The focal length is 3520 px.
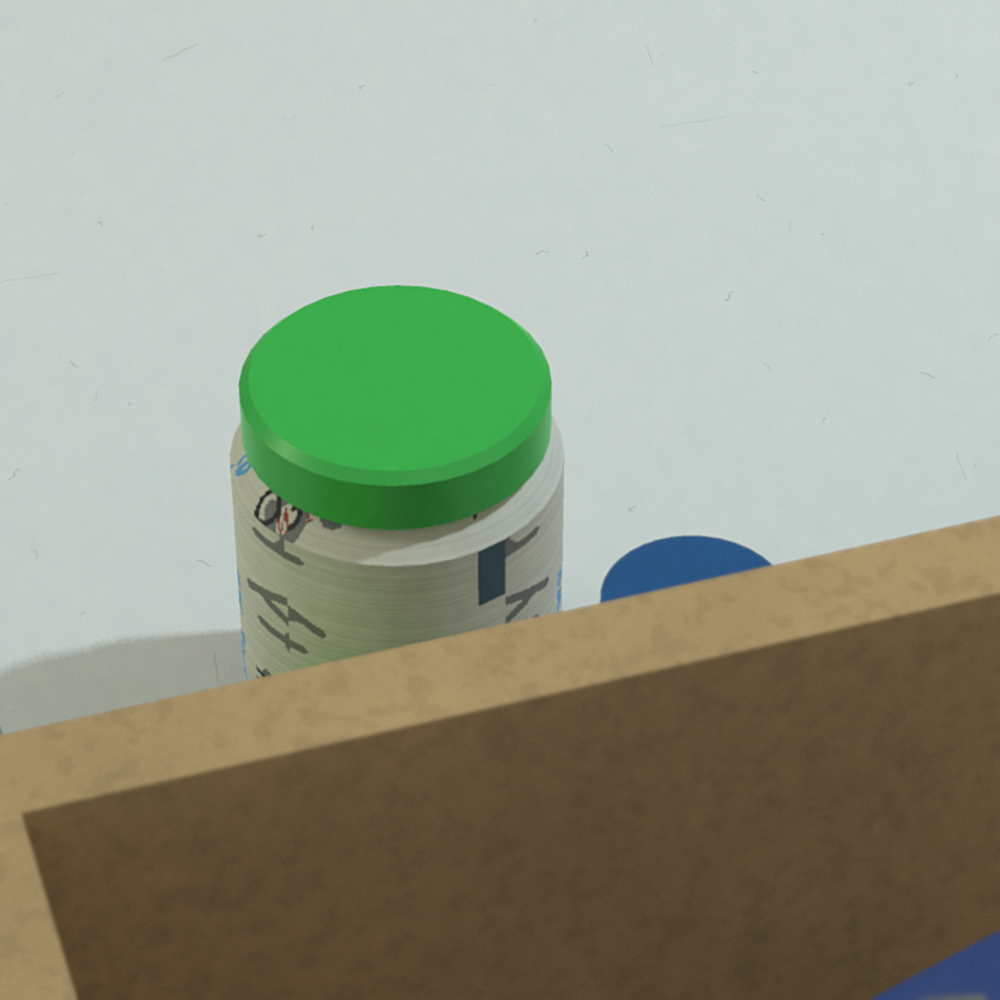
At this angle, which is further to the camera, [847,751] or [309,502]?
[309,502]

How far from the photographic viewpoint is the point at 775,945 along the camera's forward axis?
1.597 feet

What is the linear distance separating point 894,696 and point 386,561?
0.735 feet

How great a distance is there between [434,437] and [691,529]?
137 mm

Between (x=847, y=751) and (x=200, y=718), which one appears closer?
(x=200, y=718)

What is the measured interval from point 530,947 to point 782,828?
37 millimetres

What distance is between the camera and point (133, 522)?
2.610 feet

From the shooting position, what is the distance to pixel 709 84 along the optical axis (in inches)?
36.44

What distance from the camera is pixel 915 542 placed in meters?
0.462

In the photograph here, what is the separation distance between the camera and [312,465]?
2.183 feet

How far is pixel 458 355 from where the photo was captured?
688mm

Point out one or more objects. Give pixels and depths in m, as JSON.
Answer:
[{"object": "jar", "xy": [392, 478], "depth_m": 0.662}]

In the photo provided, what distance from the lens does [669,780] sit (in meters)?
0.458

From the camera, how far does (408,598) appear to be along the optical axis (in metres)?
0.678

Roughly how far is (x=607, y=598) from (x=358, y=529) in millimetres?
125

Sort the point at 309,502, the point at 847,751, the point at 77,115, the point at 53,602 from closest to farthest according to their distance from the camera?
the point at 847,751, the point at 309,502, the point at 53,602, the point at 77,115

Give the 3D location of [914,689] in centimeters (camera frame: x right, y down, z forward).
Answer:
(5.4, 2.5, 46.1)

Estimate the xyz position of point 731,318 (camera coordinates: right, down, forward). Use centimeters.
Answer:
(5.6, -4.4, 85.1)
